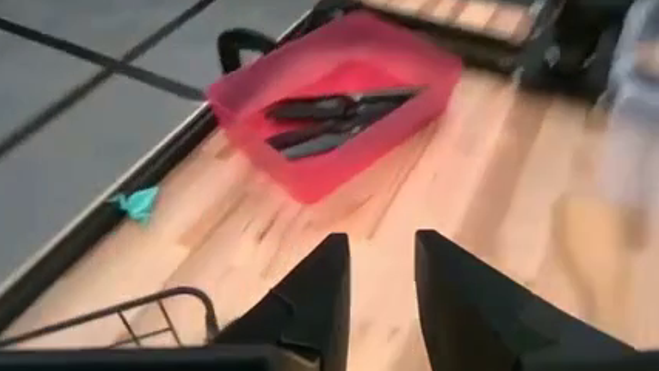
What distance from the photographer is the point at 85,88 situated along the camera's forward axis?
2103 mm

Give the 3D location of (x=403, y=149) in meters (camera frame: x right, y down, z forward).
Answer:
(0.087, -0.043, 0.586)

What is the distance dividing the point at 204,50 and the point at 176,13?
39.1 cm

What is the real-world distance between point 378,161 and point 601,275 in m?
0.254

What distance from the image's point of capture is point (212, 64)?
2.184 meters

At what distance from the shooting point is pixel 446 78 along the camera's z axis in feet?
1.891

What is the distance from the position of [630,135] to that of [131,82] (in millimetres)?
2047

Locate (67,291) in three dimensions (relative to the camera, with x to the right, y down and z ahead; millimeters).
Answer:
(-249, 100, 482)

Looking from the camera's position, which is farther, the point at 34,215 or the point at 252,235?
the point at 34,215

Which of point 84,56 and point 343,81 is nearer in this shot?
point 343,81

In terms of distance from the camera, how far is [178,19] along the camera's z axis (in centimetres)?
244.9

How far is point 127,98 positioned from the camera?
6.741ft

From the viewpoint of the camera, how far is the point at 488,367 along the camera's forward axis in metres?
0.067

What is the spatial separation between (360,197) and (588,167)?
0.259 metres

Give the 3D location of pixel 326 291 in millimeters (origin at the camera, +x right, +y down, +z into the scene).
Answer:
(0, 16, 76)

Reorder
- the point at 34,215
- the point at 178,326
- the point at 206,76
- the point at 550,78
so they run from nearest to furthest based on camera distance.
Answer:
the point at 178,326 → the point at 550,78 → the point at 34,215 → the point at 206,76

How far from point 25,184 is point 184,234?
154.2 centimetres

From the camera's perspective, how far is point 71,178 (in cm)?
176.9

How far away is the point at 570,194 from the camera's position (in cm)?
52.8

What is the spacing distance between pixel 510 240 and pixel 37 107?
6.884 ft

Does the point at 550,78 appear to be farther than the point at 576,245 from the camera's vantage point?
Yes

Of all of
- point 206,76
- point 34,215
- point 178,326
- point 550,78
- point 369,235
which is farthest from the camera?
point 206,76

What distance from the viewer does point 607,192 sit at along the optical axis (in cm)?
51.8
